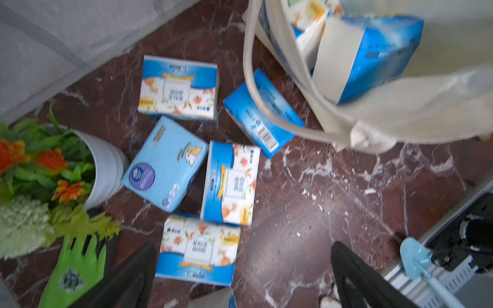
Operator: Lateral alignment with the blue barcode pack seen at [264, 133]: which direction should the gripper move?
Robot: right
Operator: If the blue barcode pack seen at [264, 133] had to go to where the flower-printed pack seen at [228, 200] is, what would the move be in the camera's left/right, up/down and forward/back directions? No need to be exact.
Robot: left by 6 cm; down by 11 cm; back by 1 cm
